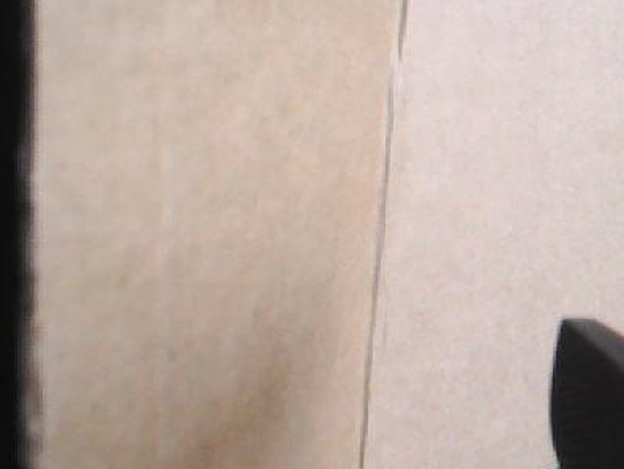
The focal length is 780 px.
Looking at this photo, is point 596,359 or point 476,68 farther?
point 476,68

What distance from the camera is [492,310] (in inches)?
7.51

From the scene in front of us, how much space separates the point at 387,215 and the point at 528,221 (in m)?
0.044

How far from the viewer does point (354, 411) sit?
0.176m

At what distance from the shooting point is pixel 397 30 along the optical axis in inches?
6.03

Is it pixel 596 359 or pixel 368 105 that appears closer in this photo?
pixel 596 359

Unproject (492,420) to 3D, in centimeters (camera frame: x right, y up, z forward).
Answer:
(4.5, -4.6, 20.1)

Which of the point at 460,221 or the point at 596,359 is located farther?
the point at 460,221

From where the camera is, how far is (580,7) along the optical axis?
18.2 cm

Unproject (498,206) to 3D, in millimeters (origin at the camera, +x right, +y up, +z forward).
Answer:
(43, 7, 183)

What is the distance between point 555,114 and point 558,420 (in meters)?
0.089

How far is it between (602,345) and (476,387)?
89mm

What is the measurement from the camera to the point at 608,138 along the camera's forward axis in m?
0.200

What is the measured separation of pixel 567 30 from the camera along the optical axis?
7.13 inches

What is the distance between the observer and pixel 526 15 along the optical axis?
0.566 feet

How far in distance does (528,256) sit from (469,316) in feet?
0.072

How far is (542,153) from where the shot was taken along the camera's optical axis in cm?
18.7

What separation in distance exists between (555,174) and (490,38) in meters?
0.042

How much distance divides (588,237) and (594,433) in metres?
0.106

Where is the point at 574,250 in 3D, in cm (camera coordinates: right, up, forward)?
(6.6, -0.4, 20.3)

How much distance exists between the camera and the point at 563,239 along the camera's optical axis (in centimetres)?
19.9
